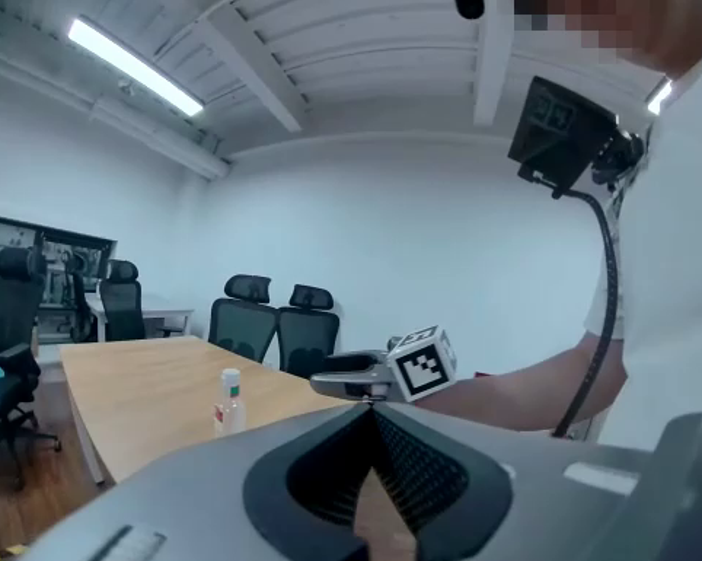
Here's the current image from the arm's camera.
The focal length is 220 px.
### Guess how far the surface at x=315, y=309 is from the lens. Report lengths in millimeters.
Depth: 1448 millimeters.

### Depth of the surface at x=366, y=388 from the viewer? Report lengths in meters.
Estimated at 0.280 meters.

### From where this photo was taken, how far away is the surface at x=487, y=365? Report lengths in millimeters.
It's 1148 millimeters away.

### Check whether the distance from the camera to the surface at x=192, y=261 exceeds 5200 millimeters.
no

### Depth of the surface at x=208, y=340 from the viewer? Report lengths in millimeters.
The depth is 1169 millimeters.

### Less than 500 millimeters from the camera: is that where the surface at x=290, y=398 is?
no

